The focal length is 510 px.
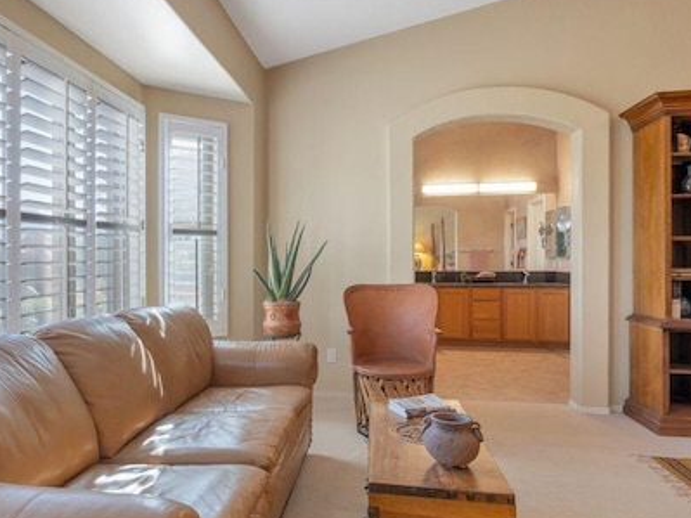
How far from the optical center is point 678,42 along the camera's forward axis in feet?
13.7

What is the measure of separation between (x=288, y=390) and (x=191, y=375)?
0.51 meters

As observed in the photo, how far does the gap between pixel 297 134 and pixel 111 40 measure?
1.89 meters

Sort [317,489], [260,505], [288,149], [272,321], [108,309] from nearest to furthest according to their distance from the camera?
[260,505]
[317,489]
[108,309]
[272,321]
[288,149]

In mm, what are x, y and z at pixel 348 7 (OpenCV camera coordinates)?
(8, -1813, 3747)

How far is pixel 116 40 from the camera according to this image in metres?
2.82

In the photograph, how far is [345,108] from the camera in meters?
4.42

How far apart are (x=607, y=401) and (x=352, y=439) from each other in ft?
6.94

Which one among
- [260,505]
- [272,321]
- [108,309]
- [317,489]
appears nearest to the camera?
[260,505]

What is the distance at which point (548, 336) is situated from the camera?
7008 mm

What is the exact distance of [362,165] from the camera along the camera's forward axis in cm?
440

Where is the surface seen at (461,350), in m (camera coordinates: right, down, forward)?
(1.46, 1.19, 6.86)

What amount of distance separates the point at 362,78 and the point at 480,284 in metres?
3.76

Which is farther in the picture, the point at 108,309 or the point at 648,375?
the point at 648,375

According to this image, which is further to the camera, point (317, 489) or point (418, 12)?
point (418, 12)

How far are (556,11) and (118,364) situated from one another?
417cm

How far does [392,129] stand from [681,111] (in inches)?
76.5

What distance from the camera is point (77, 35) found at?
272cm

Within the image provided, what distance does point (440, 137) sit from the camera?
782cm

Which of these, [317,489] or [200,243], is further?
[200,243]

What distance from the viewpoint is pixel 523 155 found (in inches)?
303

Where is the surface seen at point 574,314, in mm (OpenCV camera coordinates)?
(1775, 439, 4301)

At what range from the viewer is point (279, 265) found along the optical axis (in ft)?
13.3
